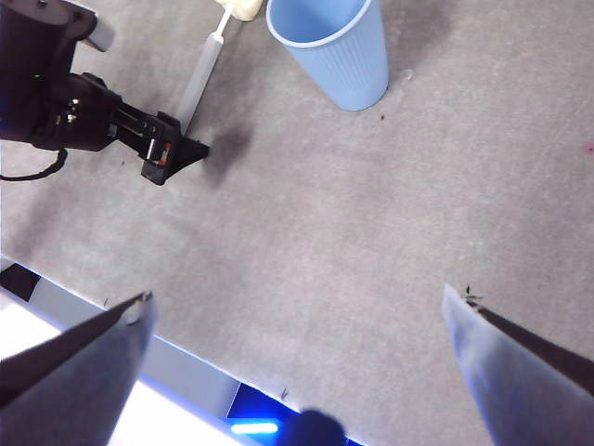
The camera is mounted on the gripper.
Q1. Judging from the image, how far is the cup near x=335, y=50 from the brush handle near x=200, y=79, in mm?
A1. 217

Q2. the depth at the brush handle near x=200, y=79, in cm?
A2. 45.9

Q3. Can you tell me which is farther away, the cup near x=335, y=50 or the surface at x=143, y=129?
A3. surface at x=143, y=129

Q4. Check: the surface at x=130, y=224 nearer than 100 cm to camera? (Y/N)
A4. Y

